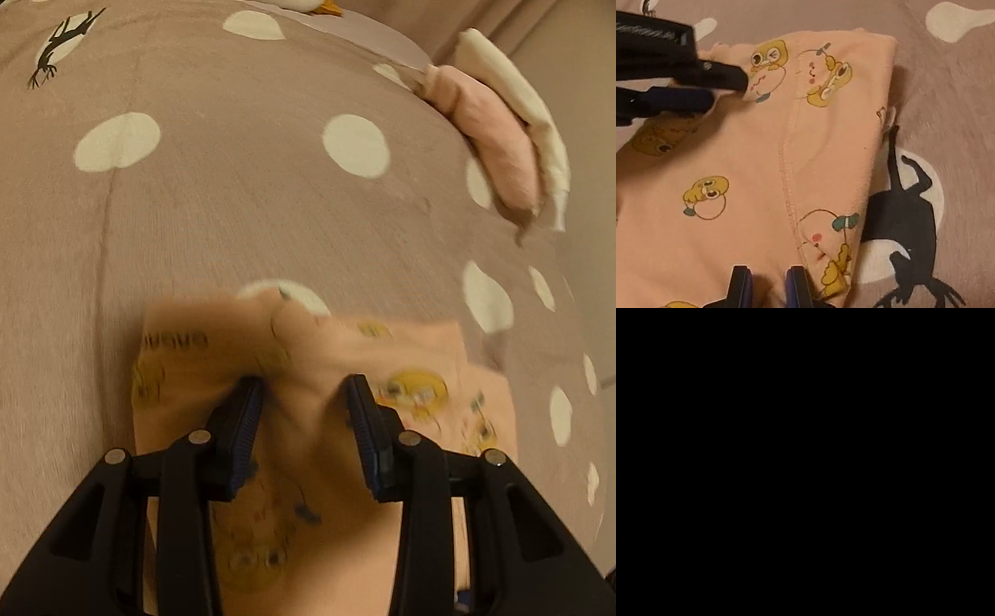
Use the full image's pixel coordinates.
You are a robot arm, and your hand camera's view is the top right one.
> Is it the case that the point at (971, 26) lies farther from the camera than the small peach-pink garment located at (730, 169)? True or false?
true
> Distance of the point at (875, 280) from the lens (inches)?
Approximately 4.7 in.
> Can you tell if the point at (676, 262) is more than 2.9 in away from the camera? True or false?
true
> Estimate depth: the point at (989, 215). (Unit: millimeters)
Roughly 120 mm.
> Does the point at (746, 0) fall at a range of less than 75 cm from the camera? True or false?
true
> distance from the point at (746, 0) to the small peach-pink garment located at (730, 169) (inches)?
That's roughly 13.1 in.
